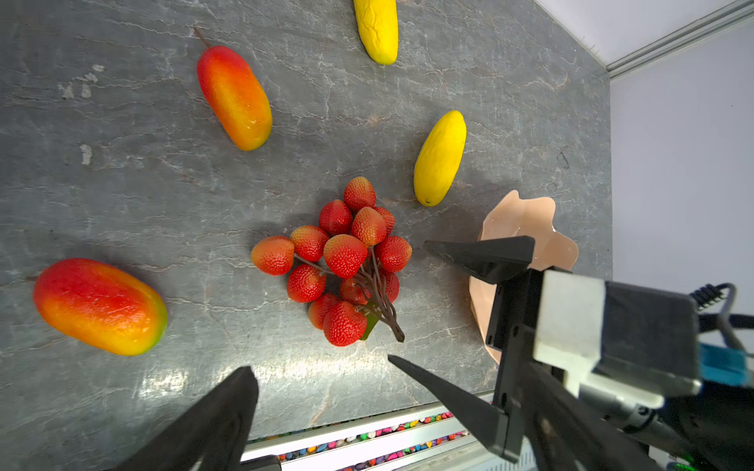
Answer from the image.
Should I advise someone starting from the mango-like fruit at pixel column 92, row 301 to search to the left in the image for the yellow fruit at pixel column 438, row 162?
no
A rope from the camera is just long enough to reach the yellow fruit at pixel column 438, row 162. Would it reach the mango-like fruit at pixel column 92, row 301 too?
yes
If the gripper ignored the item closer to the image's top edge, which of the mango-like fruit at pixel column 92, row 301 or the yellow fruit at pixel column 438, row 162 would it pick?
the mango-like fruit
